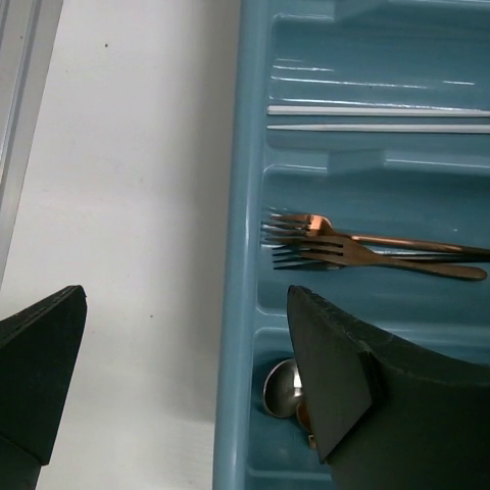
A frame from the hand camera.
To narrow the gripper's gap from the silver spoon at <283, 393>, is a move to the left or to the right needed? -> Right
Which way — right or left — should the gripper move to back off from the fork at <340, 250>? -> Left
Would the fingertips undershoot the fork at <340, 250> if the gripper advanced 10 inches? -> Nope
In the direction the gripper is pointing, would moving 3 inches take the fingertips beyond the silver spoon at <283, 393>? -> Yep
